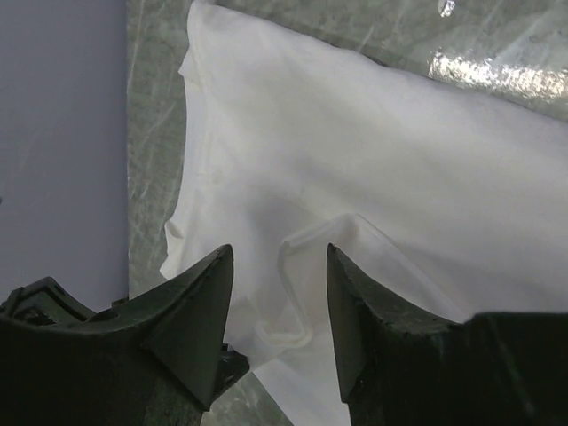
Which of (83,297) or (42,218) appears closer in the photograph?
(42,218)

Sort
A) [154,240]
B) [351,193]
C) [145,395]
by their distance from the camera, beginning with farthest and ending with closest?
[154,240] → [351,193] → [145,395]

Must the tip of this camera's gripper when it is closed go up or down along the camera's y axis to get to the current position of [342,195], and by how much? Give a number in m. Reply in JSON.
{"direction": "up", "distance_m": 0.027}

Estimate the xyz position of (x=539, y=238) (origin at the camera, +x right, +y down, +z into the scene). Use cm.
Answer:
(9.3, 1.0, 13.0)

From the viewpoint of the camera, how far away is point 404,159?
0.535 ft

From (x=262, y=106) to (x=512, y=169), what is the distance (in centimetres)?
14.6

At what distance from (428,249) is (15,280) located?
49.2 cm

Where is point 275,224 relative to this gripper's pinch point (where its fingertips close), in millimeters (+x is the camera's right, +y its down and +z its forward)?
(-5, -10, 82)

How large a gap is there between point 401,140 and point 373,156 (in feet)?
0.056

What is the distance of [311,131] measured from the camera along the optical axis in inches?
7.87

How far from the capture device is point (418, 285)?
168 millimetres

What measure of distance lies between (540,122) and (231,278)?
0.425 feet

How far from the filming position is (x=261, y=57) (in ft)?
0.670

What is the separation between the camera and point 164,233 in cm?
36.6

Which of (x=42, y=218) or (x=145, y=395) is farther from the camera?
(x=42, y=218)

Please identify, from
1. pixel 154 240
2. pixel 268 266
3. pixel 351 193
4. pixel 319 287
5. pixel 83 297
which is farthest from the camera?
pixel 83 297

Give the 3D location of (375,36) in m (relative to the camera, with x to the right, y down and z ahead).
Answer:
(0.040, -0.082, 0.163)

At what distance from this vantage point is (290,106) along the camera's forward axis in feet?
0.681

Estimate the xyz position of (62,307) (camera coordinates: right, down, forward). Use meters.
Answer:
(-0.111, 0.047, 0.167)

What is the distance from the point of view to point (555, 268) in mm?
128

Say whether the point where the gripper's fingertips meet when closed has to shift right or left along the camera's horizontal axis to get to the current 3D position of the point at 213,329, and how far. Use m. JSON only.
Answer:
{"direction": "left", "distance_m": 0.020}

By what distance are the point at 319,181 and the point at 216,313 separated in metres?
0.107

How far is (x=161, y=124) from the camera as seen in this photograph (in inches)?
12.98

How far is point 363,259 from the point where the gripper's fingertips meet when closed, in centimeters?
6.0

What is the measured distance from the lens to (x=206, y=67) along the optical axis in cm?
23.4

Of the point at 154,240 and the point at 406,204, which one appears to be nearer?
the point at 406,204

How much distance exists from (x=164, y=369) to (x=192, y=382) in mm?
23
